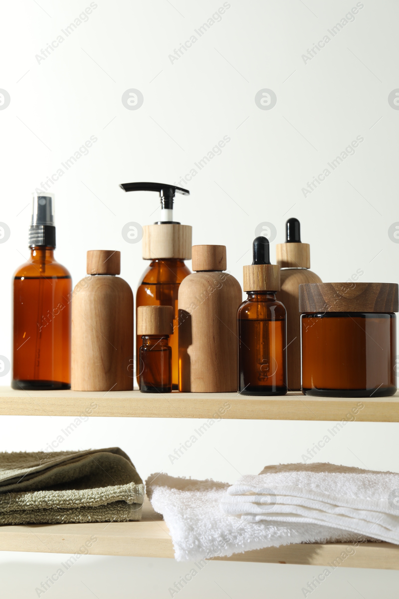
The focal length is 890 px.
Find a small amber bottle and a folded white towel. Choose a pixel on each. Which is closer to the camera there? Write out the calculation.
Small amber bottle: pixel (42, 308), depth ≈ 69.5 cm
Folded white towel: pixel (223, 527), depth ≈ 61.1 cm
Comparison: 61.1 < 69.5
Closer: folded white towel
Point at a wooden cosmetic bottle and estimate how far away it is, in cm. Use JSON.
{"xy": [290, 293], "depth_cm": 68.4}
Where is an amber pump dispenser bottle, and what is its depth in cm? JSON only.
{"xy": [163, 263], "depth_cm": 70.0}
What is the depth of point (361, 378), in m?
0.62
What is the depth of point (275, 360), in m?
0.65
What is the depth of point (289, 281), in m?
0.69
